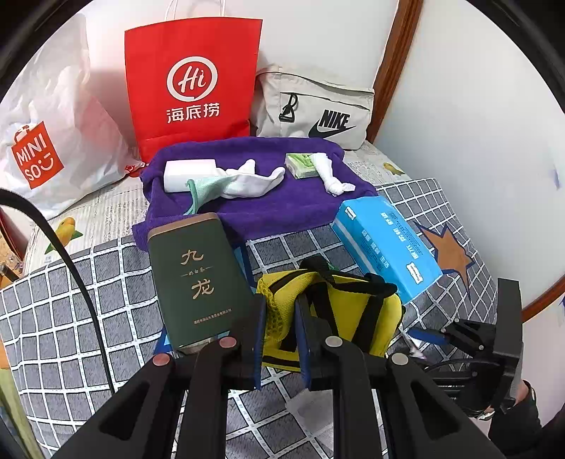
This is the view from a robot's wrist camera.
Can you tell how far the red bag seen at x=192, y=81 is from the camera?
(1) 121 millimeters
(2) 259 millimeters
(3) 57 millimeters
2
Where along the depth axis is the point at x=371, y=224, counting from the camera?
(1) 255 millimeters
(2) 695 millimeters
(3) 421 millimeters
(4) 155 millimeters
1
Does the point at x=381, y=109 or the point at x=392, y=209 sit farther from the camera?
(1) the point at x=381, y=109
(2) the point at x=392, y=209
1
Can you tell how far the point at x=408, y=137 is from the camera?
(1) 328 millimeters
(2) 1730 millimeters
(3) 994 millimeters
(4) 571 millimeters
4
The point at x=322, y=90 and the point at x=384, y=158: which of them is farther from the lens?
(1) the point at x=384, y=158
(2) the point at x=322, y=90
1
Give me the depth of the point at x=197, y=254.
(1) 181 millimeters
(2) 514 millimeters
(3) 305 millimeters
1
